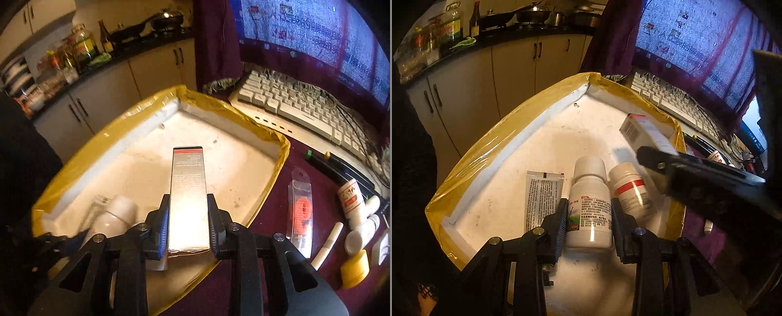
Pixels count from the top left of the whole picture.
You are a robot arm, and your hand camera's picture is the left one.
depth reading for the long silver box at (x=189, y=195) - 99 mm
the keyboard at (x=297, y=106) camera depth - 193 mm
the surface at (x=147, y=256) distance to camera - 61 mm
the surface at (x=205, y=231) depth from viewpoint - 82 mm
